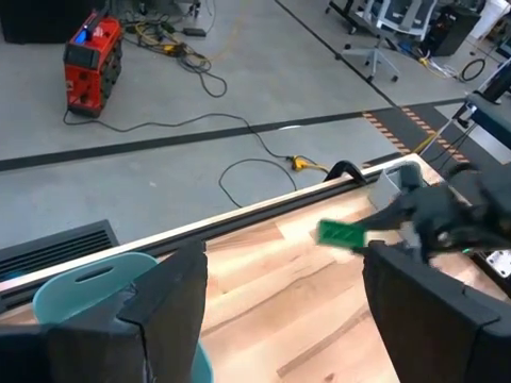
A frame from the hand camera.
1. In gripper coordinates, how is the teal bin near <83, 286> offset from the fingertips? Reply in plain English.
The hand-frame displacement from the fingertips to the teal bin near <83, 286> is 0.228 m left, 0.201 m down and 0.269 m forward.
